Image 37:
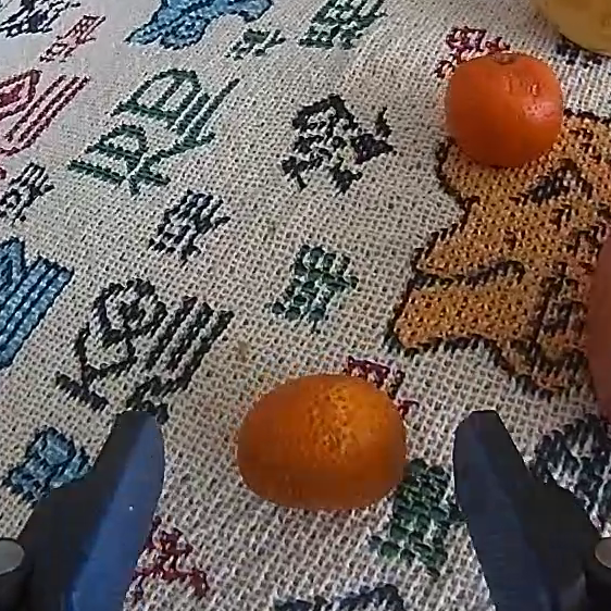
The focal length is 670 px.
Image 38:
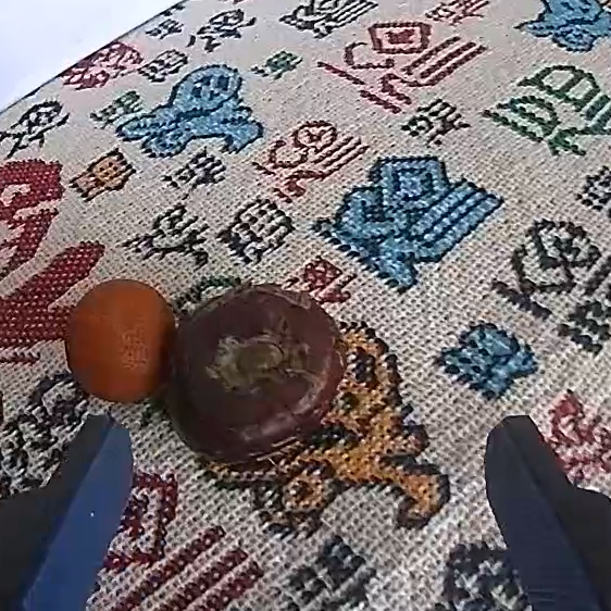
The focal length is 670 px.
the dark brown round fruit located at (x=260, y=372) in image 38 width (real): 1.8 inches.
